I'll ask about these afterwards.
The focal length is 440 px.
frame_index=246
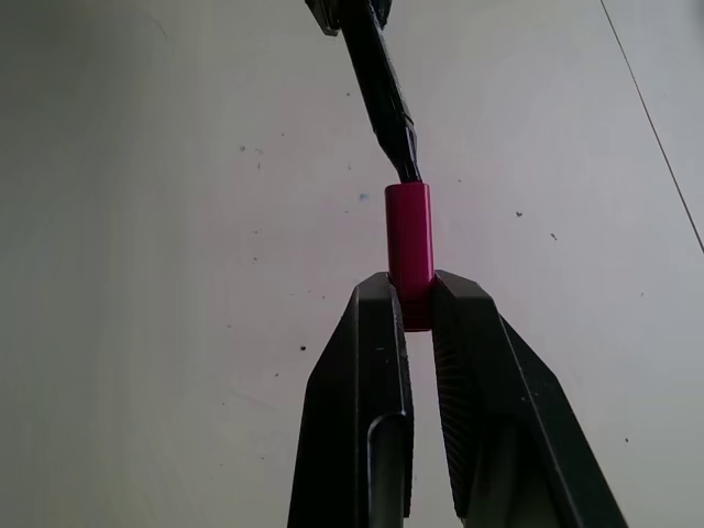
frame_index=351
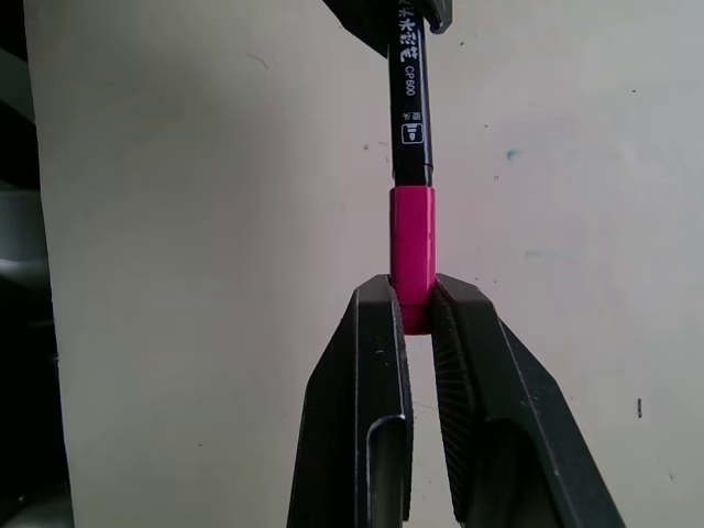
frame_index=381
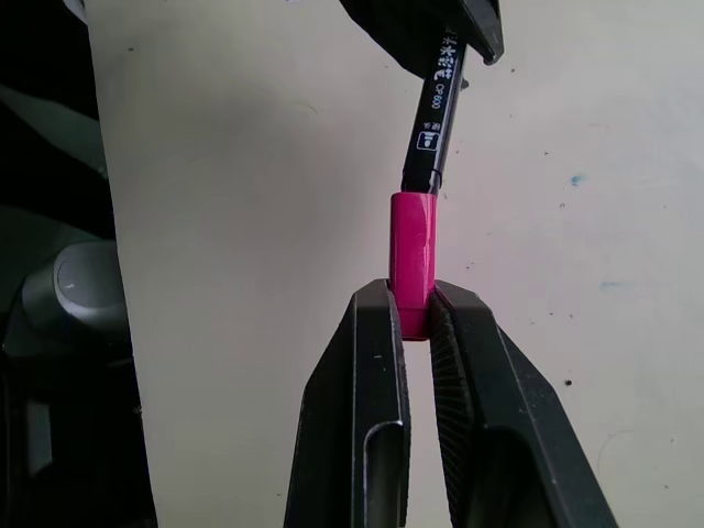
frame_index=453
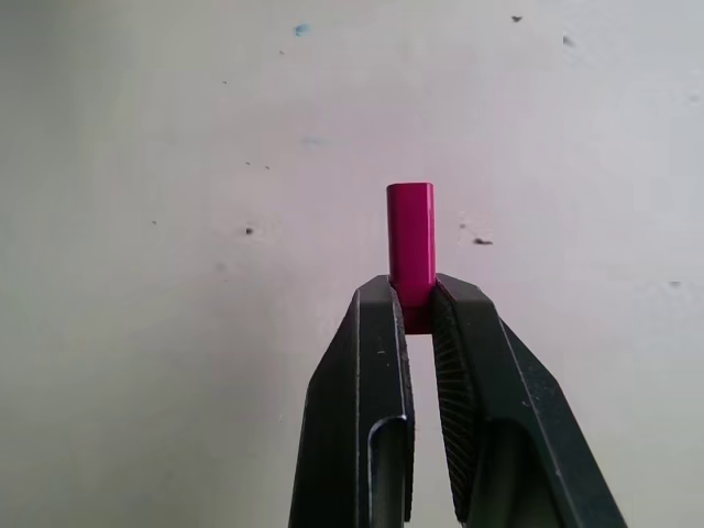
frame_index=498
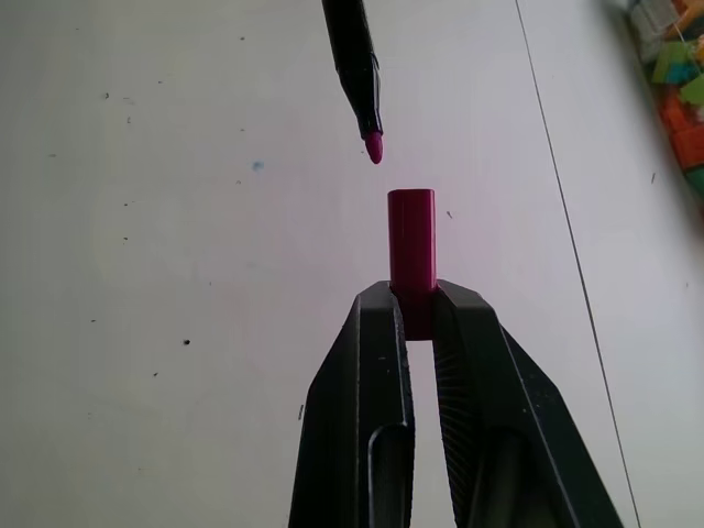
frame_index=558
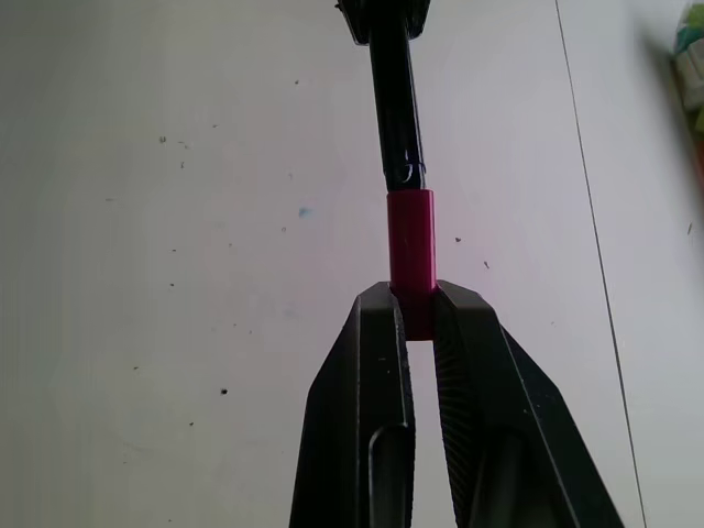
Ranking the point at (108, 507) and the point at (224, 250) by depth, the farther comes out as the point at (224, 250).
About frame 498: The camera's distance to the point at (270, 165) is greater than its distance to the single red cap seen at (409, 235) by 7cm.
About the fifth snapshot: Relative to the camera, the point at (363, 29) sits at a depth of 11cm.
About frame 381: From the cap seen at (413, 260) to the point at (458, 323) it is 3cm.
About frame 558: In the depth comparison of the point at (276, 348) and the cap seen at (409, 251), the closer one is the cap seen at (409, 251).
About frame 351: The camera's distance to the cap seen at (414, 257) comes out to 10cm.
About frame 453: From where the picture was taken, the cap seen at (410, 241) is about 9cm away.
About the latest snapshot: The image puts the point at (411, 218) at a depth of 10cm.
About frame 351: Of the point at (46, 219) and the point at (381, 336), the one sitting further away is the point at (46, 219).
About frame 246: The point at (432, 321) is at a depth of 10cm.
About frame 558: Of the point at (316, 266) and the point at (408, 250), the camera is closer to the point at (408, 250).
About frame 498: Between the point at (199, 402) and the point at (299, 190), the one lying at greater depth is the point at (299, 190).
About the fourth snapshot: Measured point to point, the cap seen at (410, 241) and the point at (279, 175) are 6cm apart.
